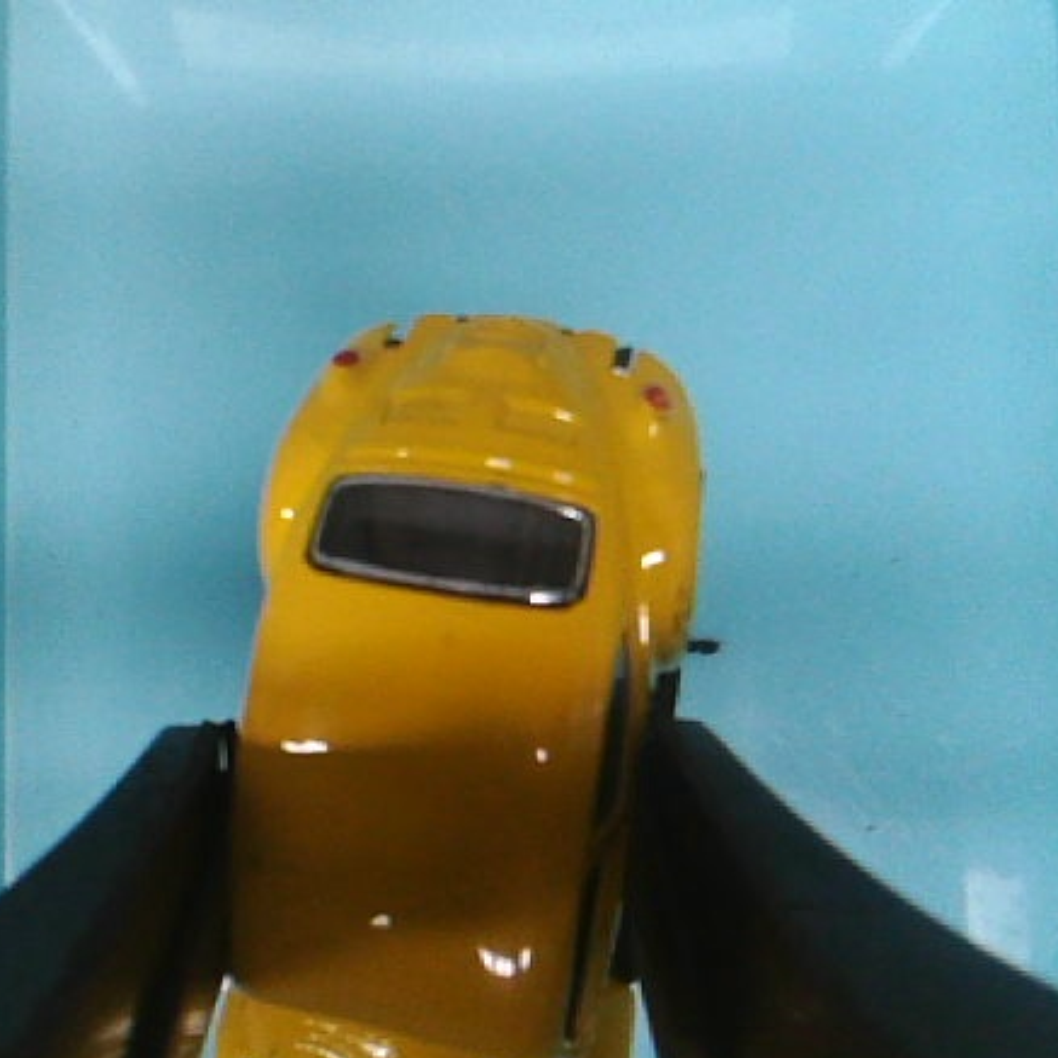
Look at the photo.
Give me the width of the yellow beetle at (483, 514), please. About 3.8 cm, judging by the image.
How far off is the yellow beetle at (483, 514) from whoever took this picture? Estimated at 11.0 cm.
